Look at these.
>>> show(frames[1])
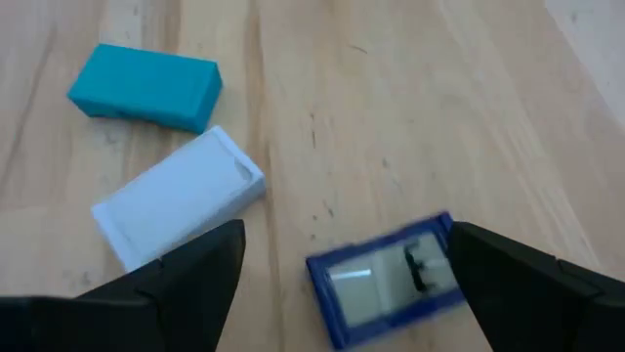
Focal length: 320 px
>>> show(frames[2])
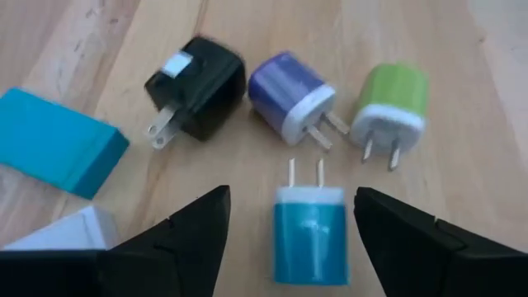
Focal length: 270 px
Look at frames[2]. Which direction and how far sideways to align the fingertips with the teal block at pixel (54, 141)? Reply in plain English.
For the teal block at pixel (54, 141): 0.106 meters left.
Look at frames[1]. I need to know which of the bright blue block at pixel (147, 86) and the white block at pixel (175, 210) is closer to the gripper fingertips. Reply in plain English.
The white block — that one's closer.
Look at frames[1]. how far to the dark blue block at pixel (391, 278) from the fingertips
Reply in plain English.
That's about 0.028 meters.
